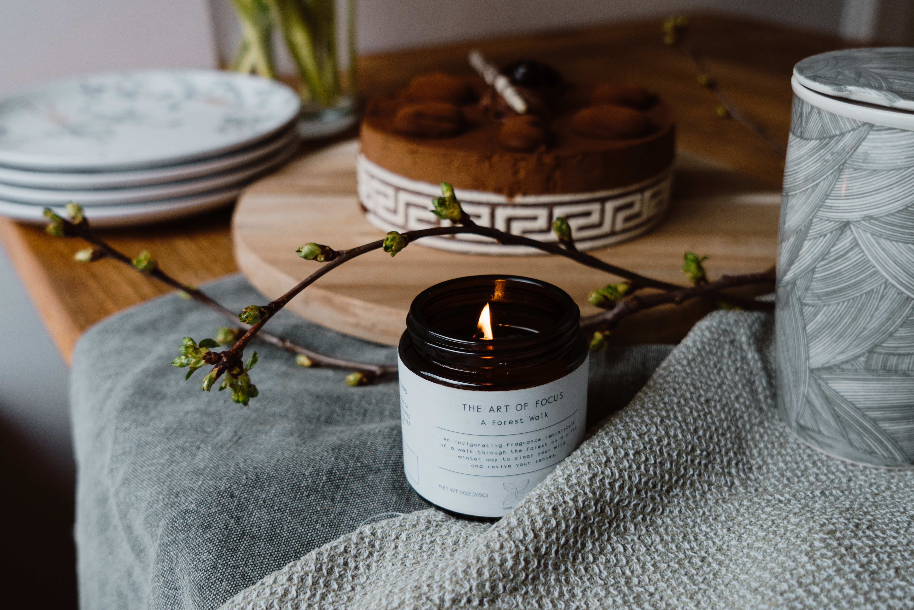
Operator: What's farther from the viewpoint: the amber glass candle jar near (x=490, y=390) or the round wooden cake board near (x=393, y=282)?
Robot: round wooden cake board
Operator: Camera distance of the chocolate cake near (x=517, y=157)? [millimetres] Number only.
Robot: 597
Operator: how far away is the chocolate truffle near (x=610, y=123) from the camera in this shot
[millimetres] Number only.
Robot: 620
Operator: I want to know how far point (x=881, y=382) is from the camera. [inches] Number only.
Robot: 18.6
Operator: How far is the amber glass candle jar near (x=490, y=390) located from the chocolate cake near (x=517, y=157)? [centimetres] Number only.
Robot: 19.0
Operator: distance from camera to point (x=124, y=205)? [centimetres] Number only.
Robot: 71.0
